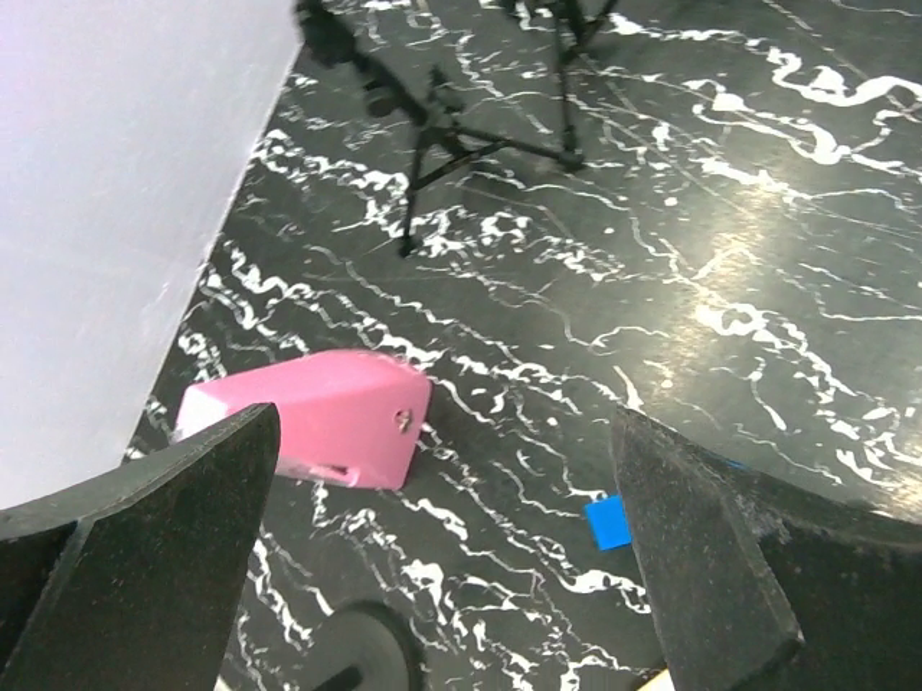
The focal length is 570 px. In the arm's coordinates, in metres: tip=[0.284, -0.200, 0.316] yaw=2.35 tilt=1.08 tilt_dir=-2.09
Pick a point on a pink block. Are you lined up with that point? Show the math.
Pink block: pixel (310, 421)
Going straight down, the gripper lands at: (630, 429)
Error right in the image ≈ -0.192 m
Error up in the image ≈ 0.003 m
Image right, in the arm's axes = (cos(yaw), sin(yaw)) = (cos(2.35), sin(2.35)) = (-0.703, 0.711)
Image up, in the arm's axes = (-sin(yaw), cos(yaw)) = (-0.711, -0.703)
Move = error right * image right + error up * image up = -0.192 * (-0.703, 0.711) + 0.003 * (-0.711, -0.703) = (0.133, -0.139) m
New position = tip + move = (0.284, -0.200) + (0.133, -0.139) = (0.417, -0.339) m
Length of the move = sqrt(0.133^2 + (-0.139)^2) = 0.192 m
Lined up (within 0.02 m)? 0.192 >= 0.02, so no
